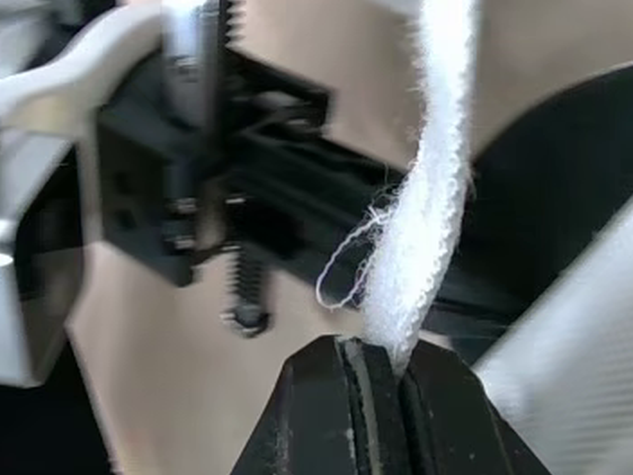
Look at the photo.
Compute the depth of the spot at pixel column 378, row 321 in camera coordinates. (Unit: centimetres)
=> 9.0
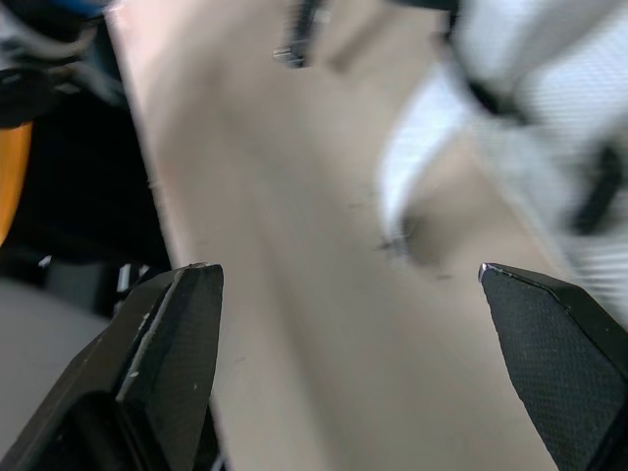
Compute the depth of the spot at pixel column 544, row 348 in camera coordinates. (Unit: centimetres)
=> 7.6
